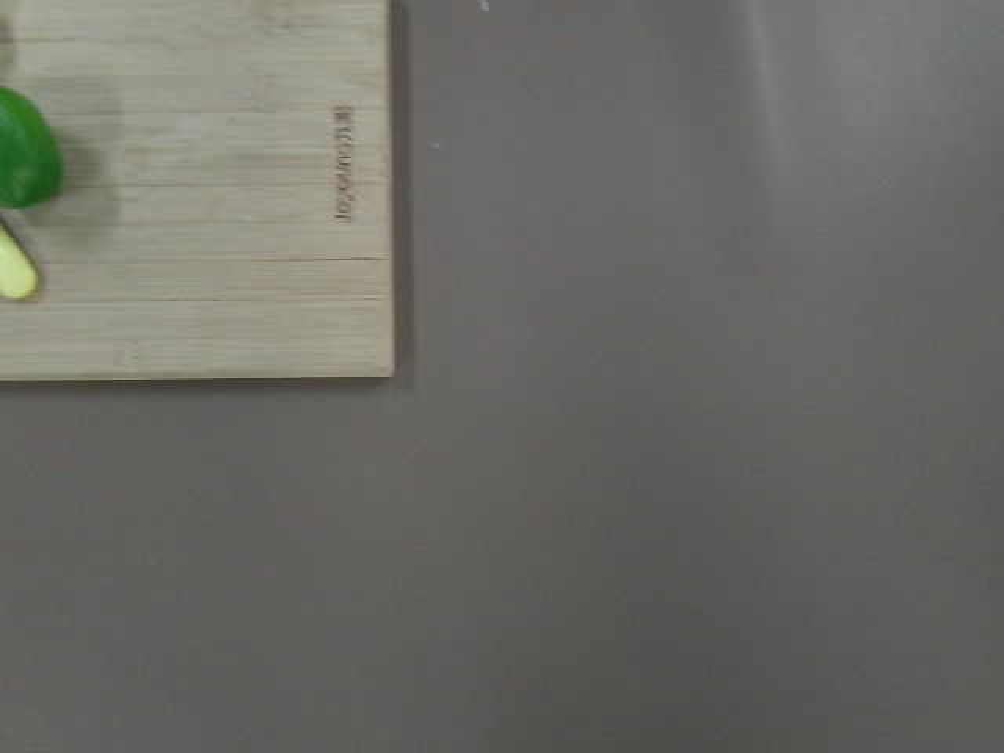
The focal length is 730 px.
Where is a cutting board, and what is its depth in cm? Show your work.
Pixel: (190, 189)
Edges: (60, 190), (391, 190)
Size in the image = 391 - 60 = 331 px
Physical size ≈ 18.9 cm
Depth = focal length · physical size / size in the image = 730 · 18.9 / 331 = 41.7 cm
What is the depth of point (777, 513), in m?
0.400
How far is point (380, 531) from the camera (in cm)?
40.1
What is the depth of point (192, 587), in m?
0.398
